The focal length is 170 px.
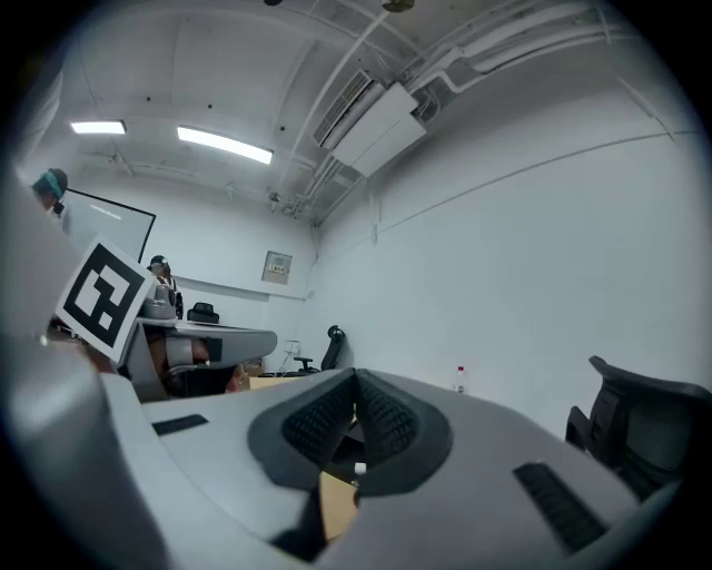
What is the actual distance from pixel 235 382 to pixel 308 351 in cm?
275.3

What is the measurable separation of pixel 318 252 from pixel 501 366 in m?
3.10

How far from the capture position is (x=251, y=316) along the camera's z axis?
2513mm

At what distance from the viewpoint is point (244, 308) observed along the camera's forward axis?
2.46 m

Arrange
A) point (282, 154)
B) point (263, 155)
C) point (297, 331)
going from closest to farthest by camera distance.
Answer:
point (263, 155) < point (282, 154) < point (297, 331)

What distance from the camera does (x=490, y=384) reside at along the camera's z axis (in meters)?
0.69

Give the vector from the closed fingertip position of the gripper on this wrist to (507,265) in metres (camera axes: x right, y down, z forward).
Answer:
(0.836, -0.160, 0.638)

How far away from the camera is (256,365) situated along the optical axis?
2.26 metres

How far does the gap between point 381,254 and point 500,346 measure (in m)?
1.27

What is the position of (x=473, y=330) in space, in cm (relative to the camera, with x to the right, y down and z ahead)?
(67.1, 26.3, 84.8)

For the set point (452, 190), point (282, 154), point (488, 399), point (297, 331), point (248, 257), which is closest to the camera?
point (488, 399)

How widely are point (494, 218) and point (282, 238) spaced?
307.6 cm

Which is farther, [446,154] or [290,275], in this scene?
[290,275]

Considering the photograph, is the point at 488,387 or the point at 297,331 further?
the point at 297,331

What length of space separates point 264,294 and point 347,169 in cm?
239.9

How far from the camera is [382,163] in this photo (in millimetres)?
1594

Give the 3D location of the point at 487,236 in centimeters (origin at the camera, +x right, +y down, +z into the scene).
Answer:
(79.6, -29.6, 85.9)

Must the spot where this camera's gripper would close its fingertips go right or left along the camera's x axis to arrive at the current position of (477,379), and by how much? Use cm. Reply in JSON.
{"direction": "right", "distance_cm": 67.8}

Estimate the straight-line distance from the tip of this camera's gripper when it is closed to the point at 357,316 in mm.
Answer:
1692

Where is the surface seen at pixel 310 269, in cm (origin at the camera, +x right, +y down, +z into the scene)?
(-89.8, -28.6, 313.6)

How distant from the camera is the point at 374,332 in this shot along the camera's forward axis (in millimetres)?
1526

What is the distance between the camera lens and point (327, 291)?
2.45 metres

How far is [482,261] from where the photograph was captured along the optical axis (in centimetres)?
87.3

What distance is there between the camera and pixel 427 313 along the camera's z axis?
1126 millimetres

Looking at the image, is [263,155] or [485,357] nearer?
[485,357]

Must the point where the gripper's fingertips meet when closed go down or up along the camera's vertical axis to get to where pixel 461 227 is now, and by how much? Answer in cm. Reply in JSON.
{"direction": "up", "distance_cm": 44.7}

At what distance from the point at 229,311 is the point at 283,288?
97.2 cm
